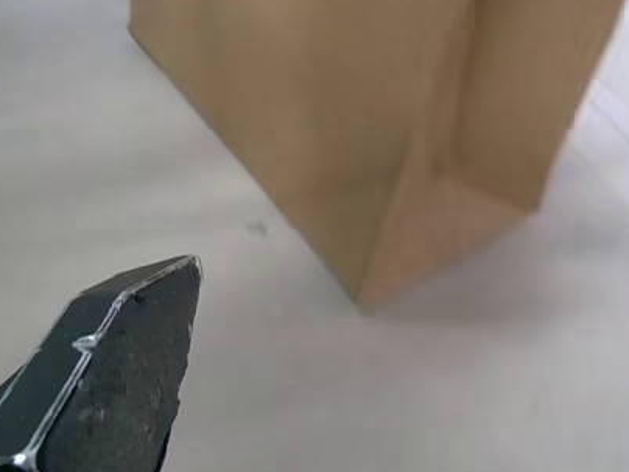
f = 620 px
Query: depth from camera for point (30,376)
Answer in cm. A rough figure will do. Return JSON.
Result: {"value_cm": 7}
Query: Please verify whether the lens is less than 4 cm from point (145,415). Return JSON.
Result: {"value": false}
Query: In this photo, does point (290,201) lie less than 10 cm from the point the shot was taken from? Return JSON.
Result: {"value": false}
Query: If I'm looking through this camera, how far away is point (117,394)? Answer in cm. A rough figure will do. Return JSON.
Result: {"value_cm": 7}
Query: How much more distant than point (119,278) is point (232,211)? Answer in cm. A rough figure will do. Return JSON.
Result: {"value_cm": 16}
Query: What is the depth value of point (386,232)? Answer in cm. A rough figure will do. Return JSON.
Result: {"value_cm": 20}
